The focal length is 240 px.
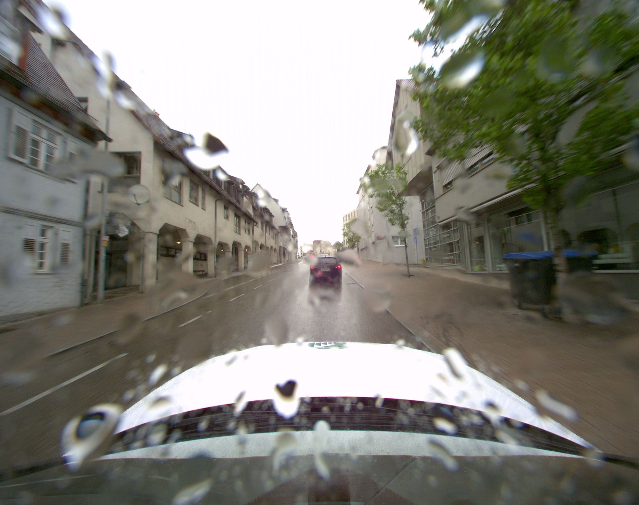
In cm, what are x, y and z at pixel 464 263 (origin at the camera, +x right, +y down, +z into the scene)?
(811, 70, 1385)

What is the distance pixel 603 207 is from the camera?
7463 millimetres

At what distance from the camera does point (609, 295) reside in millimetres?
6482

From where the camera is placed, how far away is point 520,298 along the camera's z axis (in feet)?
17.9

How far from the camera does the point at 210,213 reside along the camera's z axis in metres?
18.1

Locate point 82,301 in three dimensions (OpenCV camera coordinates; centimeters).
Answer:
(-814, 168, 806)

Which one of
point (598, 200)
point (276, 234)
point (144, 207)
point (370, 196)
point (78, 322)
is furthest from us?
point (276, 234)

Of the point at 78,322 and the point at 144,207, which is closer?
the point at 78,322

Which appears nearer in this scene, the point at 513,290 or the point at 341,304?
the point at 513,290

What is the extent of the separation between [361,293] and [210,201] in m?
14.4

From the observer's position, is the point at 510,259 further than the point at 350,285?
No

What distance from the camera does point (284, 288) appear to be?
35.8 ft

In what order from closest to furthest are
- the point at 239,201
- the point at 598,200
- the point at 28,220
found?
the point at 28,220 → the point at 598,200 → the point at 239,201

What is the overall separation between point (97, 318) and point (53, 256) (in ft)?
9.02

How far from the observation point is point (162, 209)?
12.4m

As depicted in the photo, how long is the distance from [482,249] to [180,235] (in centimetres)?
1719

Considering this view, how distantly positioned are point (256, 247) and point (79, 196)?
2473cm

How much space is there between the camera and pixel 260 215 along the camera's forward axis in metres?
33.7

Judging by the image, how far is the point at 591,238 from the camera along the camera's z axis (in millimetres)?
9823

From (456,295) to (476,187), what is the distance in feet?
15.9

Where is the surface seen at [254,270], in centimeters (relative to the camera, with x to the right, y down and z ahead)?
(-800, 217, 2761)

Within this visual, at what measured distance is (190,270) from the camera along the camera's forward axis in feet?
49.0

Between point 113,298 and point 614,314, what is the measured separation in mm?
14877
